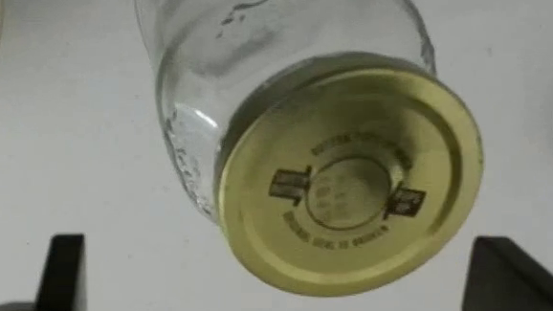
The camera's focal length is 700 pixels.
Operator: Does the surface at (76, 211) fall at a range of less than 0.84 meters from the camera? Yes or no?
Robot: Yes
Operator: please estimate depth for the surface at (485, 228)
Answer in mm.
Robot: Approximately 423 millimeters.
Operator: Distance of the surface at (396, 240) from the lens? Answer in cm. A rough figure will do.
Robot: The depth is 18 centimeters.
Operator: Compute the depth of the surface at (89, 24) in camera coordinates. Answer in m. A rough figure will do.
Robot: Close to 0.31 meters.
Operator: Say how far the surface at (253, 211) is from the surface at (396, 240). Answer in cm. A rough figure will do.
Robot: Roughly 4 centimeters in a straight line.
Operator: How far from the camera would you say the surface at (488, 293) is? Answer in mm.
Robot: Roughly 160 millimeters.
